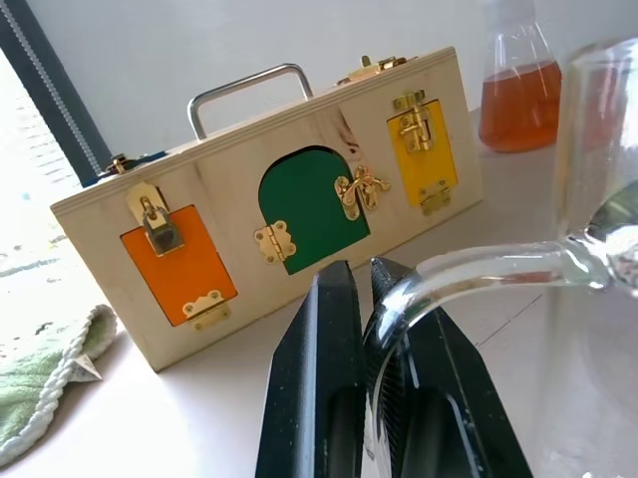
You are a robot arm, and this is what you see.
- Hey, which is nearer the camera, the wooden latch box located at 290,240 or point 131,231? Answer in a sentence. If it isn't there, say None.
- Point 131,231 is closer to the camera.
